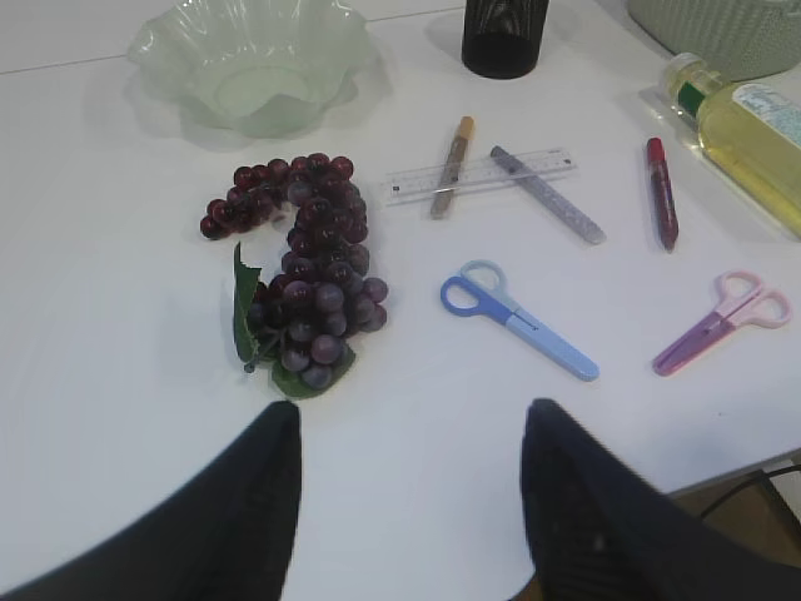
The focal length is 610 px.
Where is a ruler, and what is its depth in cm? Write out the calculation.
Pixel: (407, 187)
Edges: (386, 190), (573, 161)
Apparent size = √((573 − 386)² + (190 − 161)²) = 189 px
Actual size ≈ 16.4 cm
Depth = focal length × actual size / apparent size = 610 × 16.4 / 189 = 52.9 cm
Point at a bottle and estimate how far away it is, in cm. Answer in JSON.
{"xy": [746, 124], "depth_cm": 50.2}
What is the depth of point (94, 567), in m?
0.067
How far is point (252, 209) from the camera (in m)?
0.483
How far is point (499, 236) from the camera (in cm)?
49.0
